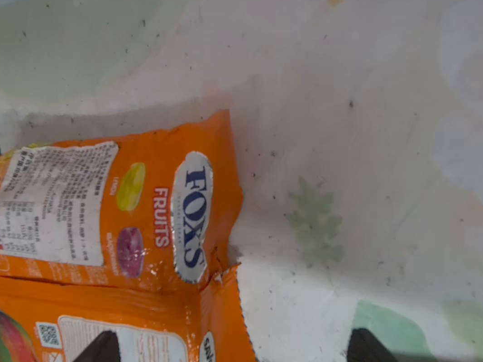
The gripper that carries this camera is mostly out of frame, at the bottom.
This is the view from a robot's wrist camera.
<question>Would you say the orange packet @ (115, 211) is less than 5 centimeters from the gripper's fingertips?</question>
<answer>nope</answer>
